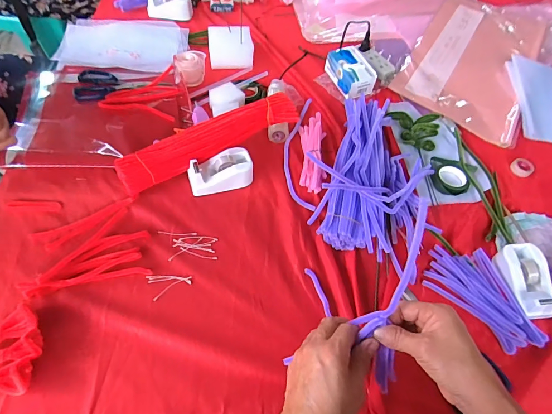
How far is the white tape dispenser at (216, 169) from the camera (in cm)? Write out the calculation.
Edges: (188, 177), (253, 164)
Real size ≈ 10.7 cm
Apparent size = sqrt((253 - 188)^2 + (177 - 164)^2) = 66 px
Focal length ≈ 330 px
Distance from the camera = focal length * real size / apparent size = 330 * 10.7 / 66 = 53.5 cm
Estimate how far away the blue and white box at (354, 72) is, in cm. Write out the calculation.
Edges: (333, 50), (366, 95)
Real size ≈ 11.7 cm
Apparent size = sqrt((366 - 333)^2 + (95 - 50)^2) = 56 px
Distance from the camera = focal length * real size / apparent size = 330 * 11.7 / 56 = 68.9 cm
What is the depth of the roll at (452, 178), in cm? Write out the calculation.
Edges: (430, 178), (469, 178)
Real size ≈ 6.8 cm
Apparent size = 469 - 430 = 39 px
Distance from the camera = focal length * real size / apparent size = 330 * 6.8 / 39 = 57.5 cm
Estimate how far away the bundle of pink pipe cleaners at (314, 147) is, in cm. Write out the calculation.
Edges: (315, 113), (316, 194)
Real size ≈ 14.1 cm
Apparent size = sqrt((316 - 315)^2 + (194 - 113)^2) = 81 px
Distance from the camera = focal length * real size / apparent size = 330 * 14.1 / 81 = 57.4 cm
